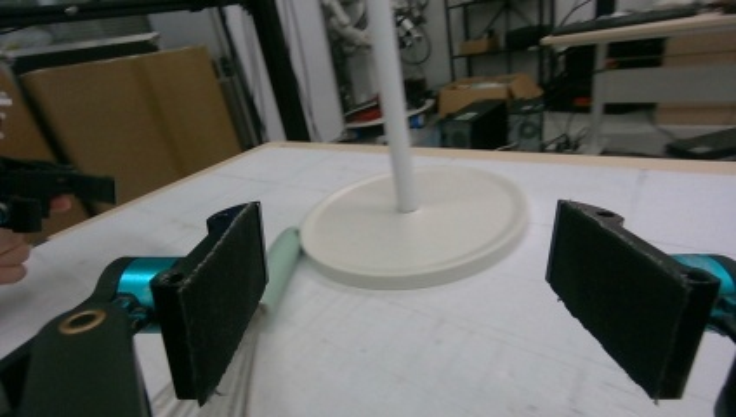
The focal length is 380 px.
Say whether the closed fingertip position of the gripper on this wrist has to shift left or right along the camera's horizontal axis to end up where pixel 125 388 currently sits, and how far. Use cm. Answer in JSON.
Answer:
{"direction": "left", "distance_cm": 3.8}

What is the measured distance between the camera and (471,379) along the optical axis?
0.194 metres

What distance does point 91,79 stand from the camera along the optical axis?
158.3cm

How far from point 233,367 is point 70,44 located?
208.2cm

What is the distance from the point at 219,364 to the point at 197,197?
1.663 ft

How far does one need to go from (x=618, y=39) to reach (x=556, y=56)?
1.990m

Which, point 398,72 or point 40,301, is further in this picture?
point 40,301

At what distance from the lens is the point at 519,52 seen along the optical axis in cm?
320.8

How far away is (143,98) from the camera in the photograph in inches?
68.45

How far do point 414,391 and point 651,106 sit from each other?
10.105 ft

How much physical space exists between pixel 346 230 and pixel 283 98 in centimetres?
121.3

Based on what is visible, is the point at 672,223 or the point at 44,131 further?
the point at 44,131

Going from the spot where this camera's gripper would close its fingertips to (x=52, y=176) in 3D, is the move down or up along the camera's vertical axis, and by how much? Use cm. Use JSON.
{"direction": "up", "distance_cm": 3.3}

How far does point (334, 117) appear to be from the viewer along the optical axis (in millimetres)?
2826

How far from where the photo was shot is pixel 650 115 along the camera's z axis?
245.6 cm

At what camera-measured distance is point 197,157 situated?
1971mm

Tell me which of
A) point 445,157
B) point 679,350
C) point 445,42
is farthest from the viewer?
point 445,42

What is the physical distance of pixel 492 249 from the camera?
271 mm

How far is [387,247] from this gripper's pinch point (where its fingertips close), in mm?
189

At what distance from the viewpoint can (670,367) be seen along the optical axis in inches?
2.61

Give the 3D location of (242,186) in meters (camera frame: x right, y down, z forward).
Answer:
(-0.179, -0.030, 0.538)

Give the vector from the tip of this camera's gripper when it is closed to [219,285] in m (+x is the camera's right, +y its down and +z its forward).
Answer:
(-0.039, 0.009, -0.037)

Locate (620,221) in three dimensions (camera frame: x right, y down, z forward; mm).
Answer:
(58, 3, 86)

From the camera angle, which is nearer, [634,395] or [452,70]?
[634,395]

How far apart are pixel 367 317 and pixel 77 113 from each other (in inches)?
72.79

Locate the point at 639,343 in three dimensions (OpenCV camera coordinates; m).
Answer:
(0.052, 0.026, 0.072)

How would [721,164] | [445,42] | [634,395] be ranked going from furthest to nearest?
1. [445,42]
2. [721,164]
3. [634,395]
